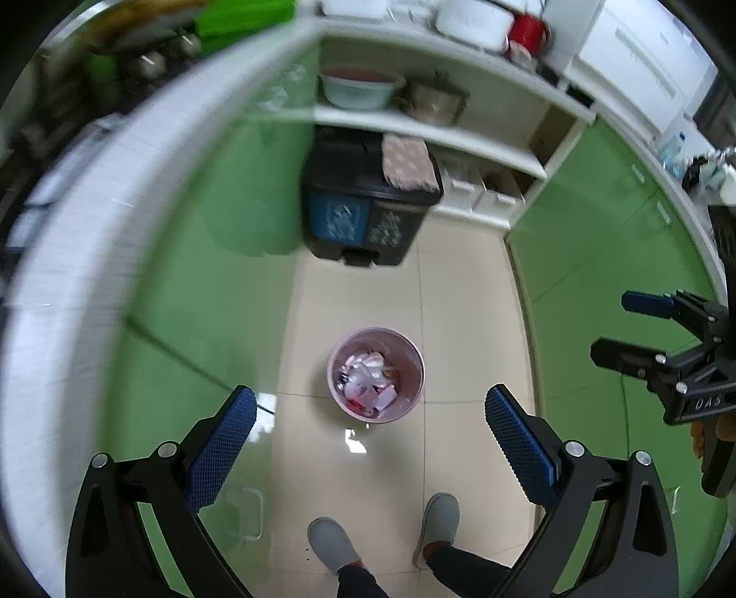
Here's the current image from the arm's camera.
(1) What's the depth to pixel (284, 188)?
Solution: ~0.556m
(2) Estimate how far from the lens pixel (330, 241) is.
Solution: ~0.932m
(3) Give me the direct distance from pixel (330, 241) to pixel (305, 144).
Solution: ~0.345m
